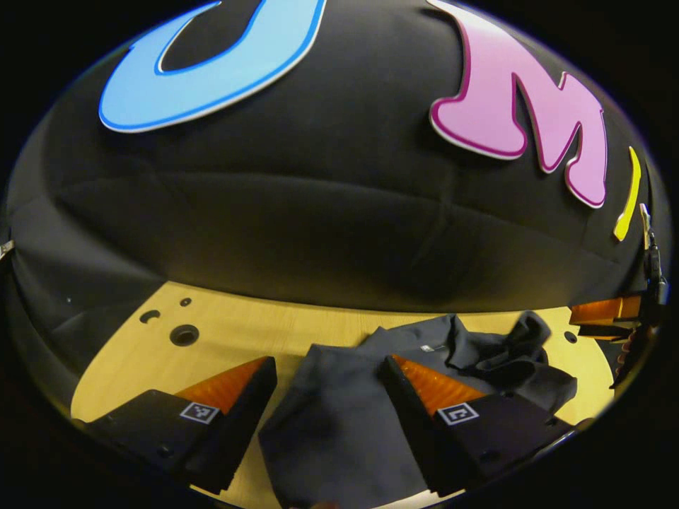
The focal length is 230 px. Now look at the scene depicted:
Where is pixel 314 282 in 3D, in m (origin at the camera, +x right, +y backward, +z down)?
(-0.036, -0.324, 0.046)

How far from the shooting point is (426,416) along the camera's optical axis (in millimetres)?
65

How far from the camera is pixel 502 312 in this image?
0.401 meters

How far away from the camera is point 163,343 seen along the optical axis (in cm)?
24.4

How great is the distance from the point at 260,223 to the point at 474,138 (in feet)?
0.822

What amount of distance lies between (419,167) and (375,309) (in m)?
0.277

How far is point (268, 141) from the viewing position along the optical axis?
0.179 m

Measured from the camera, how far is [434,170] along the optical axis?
0.192 metres

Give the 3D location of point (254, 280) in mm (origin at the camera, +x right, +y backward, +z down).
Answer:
(-132, -332, 45)

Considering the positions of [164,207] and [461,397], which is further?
[164,207]

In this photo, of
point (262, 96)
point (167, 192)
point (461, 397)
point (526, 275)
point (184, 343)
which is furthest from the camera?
point (526, 275)

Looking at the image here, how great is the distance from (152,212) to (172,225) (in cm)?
4.3

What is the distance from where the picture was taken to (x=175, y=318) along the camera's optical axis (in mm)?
301

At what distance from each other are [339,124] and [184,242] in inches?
10.79

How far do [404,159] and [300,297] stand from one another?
27.8 cm

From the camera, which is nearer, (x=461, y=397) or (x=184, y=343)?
(x=461, y=397)

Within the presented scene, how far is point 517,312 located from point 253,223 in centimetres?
57.5

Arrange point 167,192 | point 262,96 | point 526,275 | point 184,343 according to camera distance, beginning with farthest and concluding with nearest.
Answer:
point 526,275 → point 184,343 → point 167,192 → point 262,96

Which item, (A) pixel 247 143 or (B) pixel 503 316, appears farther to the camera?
(B) pixel 503 316

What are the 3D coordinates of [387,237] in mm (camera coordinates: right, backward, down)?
(55, -254, -22)

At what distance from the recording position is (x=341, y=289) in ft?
1.092

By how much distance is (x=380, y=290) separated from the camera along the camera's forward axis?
330 mm

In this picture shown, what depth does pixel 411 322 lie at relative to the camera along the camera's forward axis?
0.371 meters
